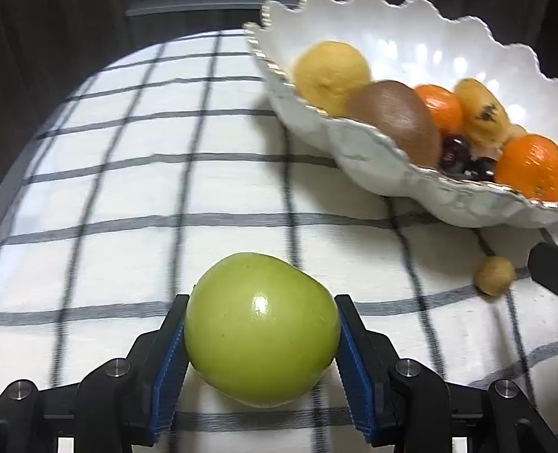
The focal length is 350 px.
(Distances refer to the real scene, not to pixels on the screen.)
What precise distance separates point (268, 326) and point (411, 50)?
0.328 meters

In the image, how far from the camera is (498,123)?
7.79 inches

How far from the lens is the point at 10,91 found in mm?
692

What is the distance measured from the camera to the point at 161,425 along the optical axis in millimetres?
65

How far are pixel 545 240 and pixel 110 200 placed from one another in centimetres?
28.7

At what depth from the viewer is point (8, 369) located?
0.122 meters

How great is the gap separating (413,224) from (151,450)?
18.1 cm

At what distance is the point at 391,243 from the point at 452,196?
0.056 m

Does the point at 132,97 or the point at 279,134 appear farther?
the point at 132,97

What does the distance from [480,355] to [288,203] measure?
137 mm

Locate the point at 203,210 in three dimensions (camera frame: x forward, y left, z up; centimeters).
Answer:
(19.2, 4.3, 0.9)

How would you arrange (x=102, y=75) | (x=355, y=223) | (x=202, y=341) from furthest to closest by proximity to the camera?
1. (x=102, y=75)
2. (x=355, y=223)
3. (x=202, y=341)

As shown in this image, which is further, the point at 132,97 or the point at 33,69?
the point at 33,69

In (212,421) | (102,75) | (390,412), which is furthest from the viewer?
(102,75)

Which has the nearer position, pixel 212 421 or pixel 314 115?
pixel 212 421

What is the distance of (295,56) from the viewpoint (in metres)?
0.253

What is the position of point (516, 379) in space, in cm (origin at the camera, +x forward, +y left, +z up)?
(13.6, -12.5, -8.0)

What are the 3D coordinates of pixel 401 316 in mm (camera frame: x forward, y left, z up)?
(160, -61, -45)

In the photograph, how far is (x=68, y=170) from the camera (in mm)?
207

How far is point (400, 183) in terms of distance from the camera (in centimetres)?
15.1

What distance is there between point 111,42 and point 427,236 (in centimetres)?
83.3

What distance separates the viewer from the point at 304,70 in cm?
20.6

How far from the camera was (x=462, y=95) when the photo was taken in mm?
217
